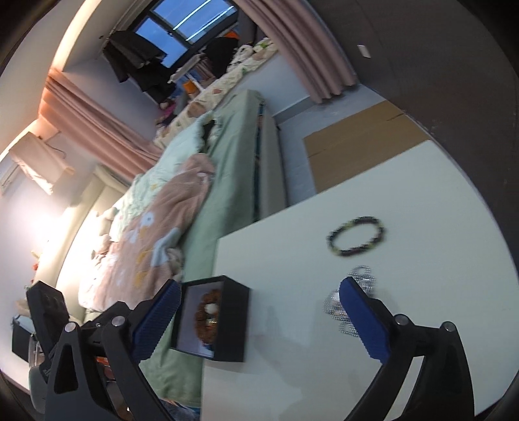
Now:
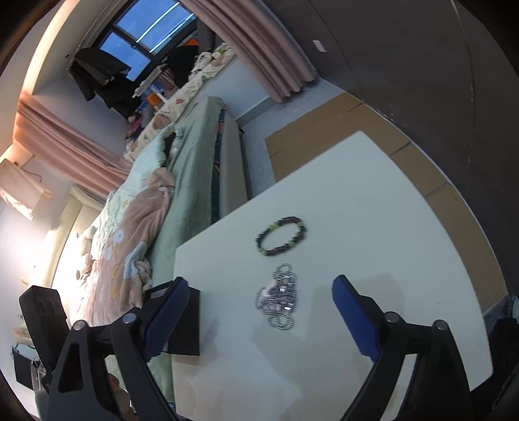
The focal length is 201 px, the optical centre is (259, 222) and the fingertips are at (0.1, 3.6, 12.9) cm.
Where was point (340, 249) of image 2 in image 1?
[422, 255]
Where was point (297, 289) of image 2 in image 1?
[377, 293]
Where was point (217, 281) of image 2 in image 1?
[274, 280]
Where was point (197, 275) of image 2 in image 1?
[248, 271]
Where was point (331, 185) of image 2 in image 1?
[409, 190]
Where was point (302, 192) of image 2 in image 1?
[379, 193]
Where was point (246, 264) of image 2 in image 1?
[312, 263]
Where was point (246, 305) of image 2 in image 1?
[311, 309]
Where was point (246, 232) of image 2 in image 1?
[311, 228]
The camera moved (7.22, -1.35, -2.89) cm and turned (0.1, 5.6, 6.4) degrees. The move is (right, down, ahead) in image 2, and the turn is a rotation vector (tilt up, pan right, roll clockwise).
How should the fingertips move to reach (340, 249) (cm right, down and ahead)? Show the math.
Match in image 1: (422, 255)
Lens distortion: too large to triangulate
Depth: about 20.9 cm
Right of the camera: about 9.1 cm
Down from the camera: about 3.0 cm
From the fingertips = (right, down, depth) - fingertips = (9.1, 3.0, 20.9) - (0.1, 3.6, 12.9) = (9.0, -0.6, 8.0) cm
Between the fingers? no
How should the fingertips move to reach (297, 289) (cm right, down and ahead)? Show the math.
Match in image 1: (377, 293)
Lens distortion: too large to triangulate
Depth: about 22.0 cm
Right of the camera: about 4.4 cm
Down from the camera: about 7.7 cm
From the fingertips = (right, down, depth) - fingertips = (4.4, 7.7, 22.0) - (0.1, 3.6, 12.9) = (4.3, 4.1, 9.1) cm
Between the fingers? no
